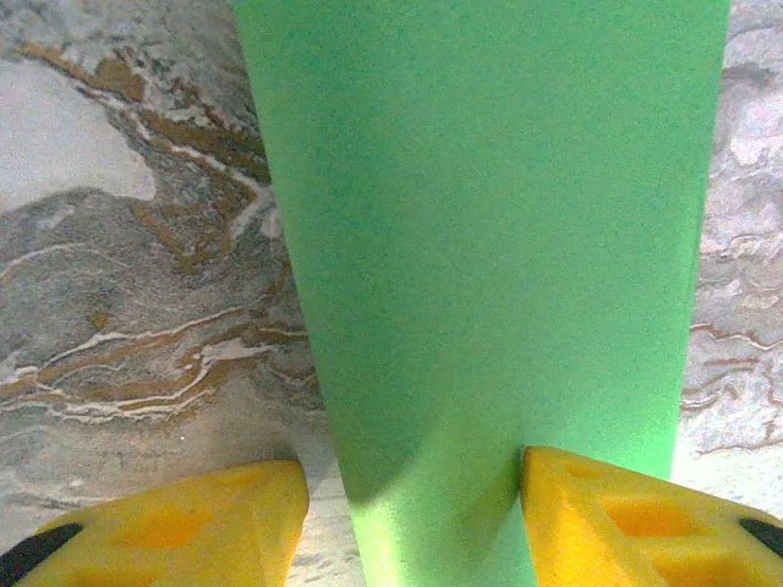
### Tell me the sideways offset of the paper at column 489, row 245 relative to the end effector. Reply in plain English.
The off-center distance of the paper at column 489, row 245 from the gripper centerline is 0.015 meters right.

